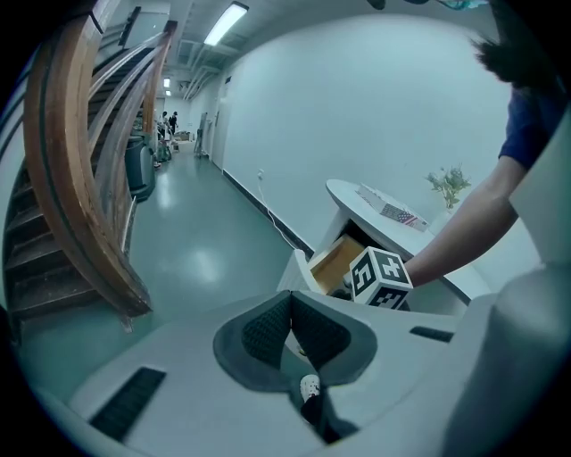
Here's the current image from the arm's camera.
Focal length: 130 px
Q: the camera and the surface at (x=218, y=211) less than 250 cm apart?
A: Yes.
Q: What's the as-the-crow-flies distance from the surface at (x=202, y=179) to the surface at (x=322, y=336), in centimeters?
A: 239.6 cm.
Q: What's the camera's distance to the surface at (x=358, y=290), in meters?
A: 0.175 m.
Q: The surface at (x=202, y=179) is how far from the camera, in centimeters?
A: 186.5 cm.
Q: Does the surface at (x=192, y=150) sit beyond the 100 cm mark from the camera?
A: Yes.
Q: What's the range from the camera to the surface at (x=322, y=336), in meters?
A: 0.063 m.
